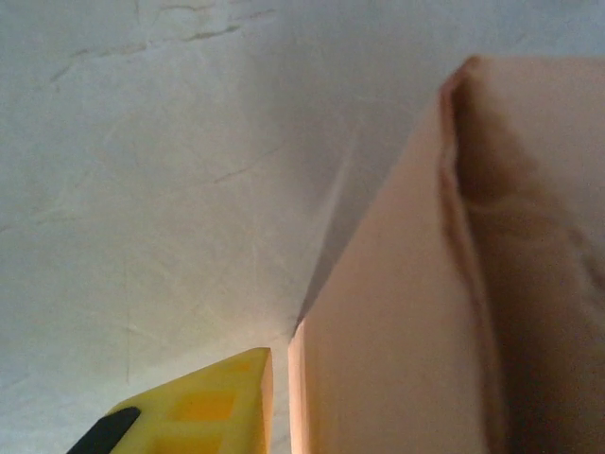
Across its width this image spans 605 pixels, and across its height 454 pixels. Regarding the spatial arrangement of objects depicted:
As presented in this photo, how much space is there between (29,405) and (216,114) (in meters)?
0.075

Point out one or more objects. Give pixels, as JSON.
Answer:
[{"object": "box wall", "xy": [378, 359]}]

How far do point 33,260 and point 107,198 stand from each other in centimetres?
1.8

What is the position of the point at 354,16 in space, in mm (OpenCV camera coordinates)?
(12, -44, 77)

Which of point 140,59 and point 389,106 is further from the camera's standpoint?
point 389,106

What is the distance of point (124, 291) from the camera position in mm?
80

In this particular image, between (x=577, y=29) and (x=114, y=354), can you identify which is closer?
(x=114, y=354)

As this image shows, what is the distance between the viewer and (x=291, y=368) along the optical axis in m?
0.116

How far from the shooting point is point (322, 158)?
0.089 m

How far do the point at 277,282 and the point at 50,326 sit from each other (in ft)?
0.170

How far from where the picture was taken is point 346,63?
8.1 cm

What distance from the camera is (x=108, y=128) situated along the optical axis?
0.212ft

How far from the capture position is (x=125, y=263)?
77mm

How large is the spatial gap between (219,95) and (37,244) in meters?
0.044

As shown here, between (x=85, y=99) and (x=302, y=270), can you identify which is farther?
(x=302, y=270)

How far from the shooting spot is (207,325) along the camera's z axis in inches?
3.73

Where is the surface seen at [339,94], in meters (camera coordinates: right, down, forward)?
(0.010, -0.030, 0.084)

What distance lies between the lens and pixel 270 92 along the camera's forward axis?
0.076 meters
